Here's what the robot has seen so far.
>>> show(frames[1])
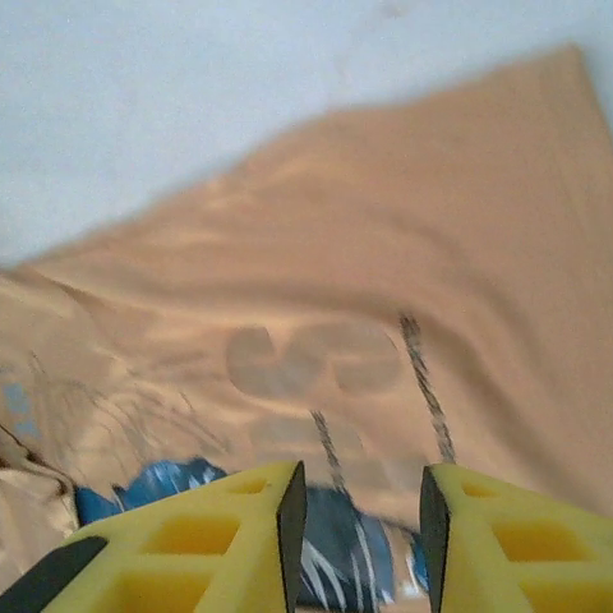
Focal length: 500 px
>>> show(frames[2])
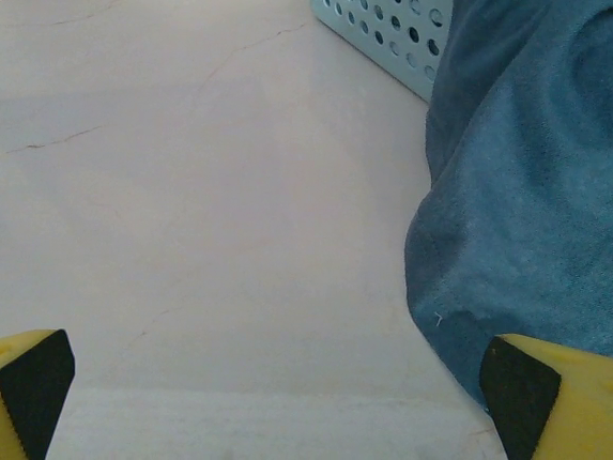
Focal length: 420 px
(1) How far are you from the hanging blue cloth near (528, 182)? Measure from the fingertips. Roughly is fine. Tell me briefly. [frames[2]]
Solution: The hanging blue cloth near (528, 182) lies roughly 10 cm from the fingertips.
